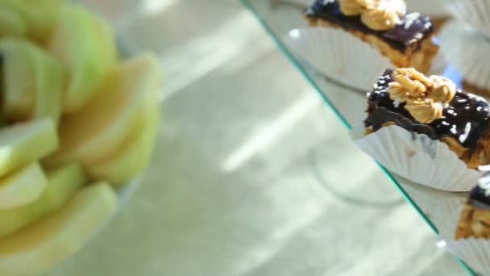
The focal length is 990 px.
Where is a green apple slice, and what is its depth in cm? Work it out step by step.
Position in the image: (109, 113)
Edge pixels: (51, 165), (156, 60)
Span in pixels = √((156 − 51)² + (165 − 60)²) = 148 px
Real span ≈ 7.9 cm
Depth = focal length × real span ÷ span in pixels = 990 × 7.9 ÷ 148 = 52.8 cm
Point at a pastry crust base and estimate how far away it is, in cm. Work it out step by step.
Position in the image: (388, 52)
Edge pixels: (306, 18), (430, 60)
Span in pixels = √((430 − 306)² + (60 − 18)²) = 131 px
Real span ≈ 6.2 cm
Depth = focal length × real span ÷ span in pixels = 990 × 6.2 ÷ 131 = 46.9 cm
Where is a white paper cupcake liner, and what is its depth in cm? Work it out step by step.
Position in the image: (417, 158)
Edge pixels: (351, 132), (475, 182)
Span in pixels = √((475 − 351)² + (182 − 132)²) = 134 px
Real span ≈ 6.0 cm
Depth = focal length × real span ÷ span in pixels = 990 × 6.0 ÷ 134 = 44.3 cm
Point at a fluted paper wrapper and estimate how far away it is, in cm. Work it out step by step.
Position in the image: (344, 56)
Edge pixels: (283, 39), (439, 73)
Span in pixels = √((439 − 283)² + (73 − 39)²) = 160 px
Real span ≈ 7.8 cm
Depth = focal length × real span ÷ span in pixels = 990 × 7.8 ÷ 160 = 48.3 cm
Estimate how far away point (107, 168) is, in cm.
51.9
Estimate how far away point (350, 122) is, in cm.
47.0
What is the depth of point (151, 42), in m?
0.659
